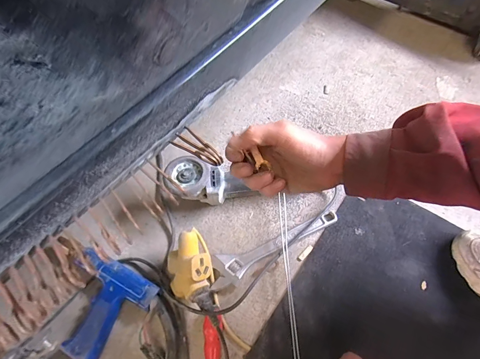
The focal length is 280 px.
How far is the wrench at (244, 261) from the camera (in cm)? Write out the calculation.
Edge pixels: (213, 268), (337, 218)
True size across the line of sight ≈ 26.6 cm
Size in the image = √((337 − 213)² + (268 − 218)²) = 134 px
Depth = focal length × true size / size in the image = 280 × 26.6 / 134 = 55.6 cm
